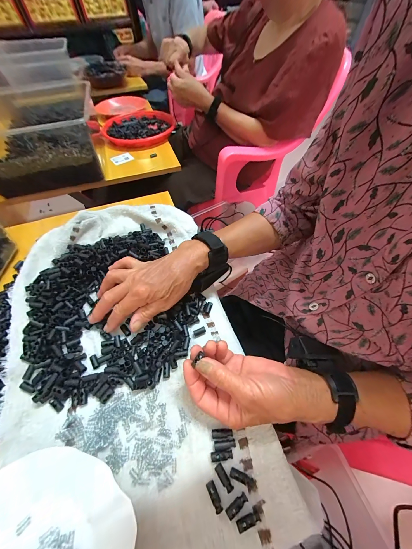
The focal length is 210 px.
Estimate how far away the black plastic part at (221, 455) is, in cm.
23.9
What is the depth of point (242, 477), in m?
0.226
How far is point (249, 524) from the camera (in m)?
0.207
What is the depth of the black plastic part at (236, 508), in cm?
21.5
